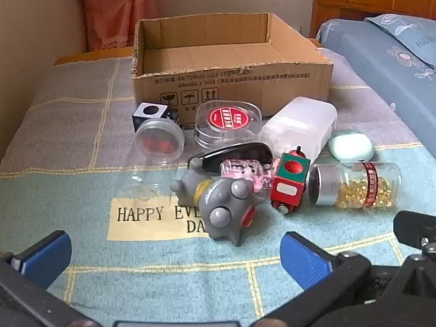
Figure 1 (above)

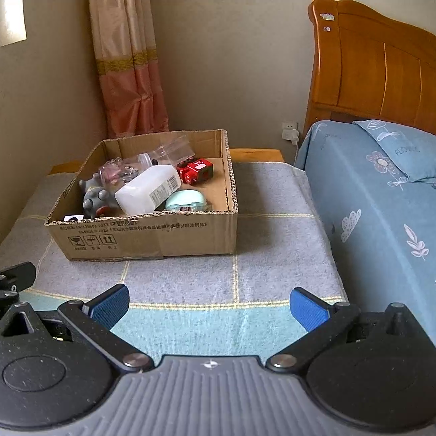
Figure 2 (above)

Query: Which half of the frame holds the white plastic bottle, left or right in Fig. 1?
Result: right
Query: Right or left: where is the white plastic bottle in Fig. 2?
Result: left
